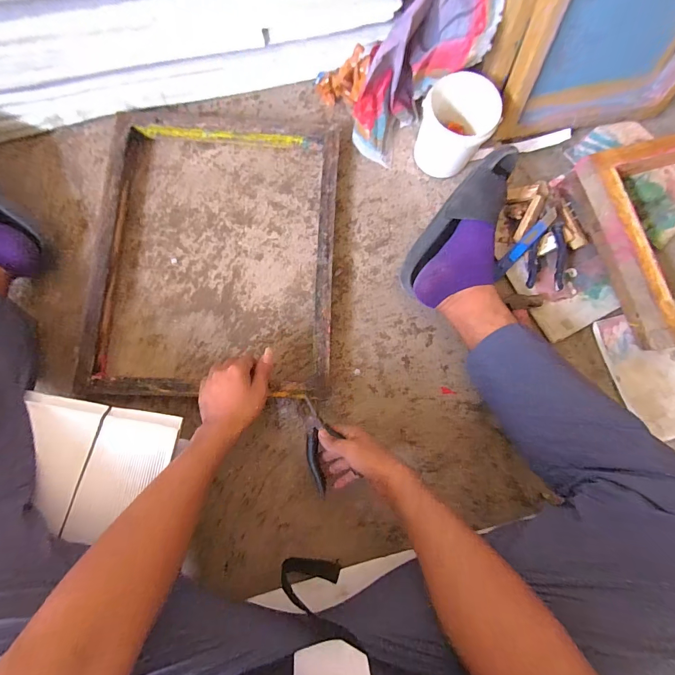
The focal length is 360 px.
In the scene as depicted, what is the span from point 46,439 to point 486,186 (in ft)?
2.36

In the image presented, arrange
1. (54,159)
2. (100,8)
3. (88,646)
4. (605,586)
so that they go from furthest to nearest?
(54,159)
(100,8)
(605,586)
(88,646)

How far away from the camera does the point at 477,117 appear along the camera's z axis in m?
0.62

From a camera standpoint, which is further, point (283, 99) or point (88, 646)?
point (283, 99)

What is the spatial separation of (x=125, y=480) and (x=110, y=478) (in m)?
0.02

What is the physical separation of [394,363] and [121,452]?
43.0cm

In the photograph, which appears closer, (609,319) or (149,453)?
(149,453)

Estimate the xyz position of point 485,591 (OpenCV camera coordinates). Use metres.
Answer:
(0.146, 0.251, 0.357)

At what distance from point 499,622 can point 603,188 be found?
0.66m

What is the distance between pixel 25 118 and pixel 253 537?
0.79m

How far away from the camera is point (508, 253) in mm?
661

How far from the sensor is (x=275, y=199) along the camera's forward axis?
664 millimetres

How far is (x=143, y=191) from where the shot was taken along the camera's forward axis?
644 millimetres

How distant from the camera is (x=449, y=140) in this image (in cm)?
62.9

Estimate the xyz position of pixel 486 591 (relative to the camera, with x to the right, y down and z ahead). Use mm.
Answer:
(147, 251, 356)

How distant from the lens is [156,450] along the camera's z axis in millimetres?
476

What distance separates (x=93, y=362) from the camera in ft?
1.89

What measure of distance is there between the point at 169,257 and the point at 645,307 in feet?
2.67

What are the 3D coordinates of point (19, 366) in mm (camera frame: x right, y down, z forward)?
(-427, 39, 484)

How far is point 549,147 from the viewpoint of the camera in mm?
706

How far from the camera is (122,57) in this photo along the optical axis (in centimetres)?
57.3

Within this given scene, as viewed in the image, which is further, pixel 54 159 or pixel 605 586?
pixel 54 159

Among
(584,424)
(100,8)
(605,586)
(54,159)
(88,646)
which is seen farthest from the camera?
(54,159)
